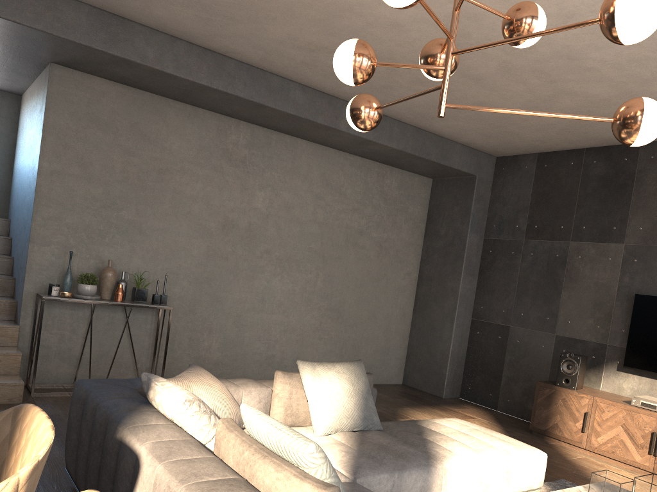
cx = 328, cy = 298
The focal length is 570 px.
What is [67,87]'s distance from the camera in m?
4.83

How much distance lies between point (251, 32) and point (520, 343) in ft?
14.4

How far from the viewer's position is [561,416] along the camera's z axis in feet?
18.0

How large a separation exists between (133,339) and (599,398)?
14.4 feet

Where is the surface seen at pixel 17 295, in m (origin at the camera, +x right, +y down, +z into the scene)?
(-2.80, -0.03, 5.09)

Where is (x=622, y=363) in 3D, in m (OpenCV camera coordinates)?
(2.89, 0.65, 5.58)

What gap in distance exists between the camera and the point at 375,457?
3.13 m

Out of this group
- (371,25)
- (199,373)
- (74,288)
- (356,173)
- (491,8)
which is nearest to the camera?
(491,8)

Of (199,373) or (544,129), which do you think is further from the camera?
(544,129)

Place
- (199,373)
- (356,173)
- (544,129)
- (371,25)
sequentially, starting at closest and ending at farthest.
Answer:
(199,373)
(371,25)
(544,129)
(356,173)

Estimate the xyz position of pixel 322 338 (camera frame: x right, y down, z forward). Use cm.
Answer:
(-7, 48, 672)

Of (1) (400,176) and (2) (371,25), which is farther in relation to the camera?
(1) (400,176)

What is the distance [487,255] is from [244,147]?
3225 mm

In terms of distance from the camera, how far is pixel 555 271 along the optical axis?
20.5ft

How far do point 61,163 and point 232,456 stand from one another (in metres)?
3.81

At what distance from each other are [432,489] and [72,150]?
160 inches

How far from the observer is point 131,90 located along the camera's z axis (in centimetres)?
514

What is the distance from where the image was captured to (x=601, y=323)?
19.0ft

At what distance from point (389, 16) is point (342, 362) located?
7.53 ft

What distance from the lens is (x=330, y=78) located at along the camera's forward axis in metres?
5.05

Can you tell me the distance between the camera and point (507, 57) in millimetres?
4081

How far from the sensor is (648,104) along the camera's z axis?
2193mm

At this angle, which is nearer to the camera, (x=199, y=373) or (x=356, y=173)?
(x=199, y=373)
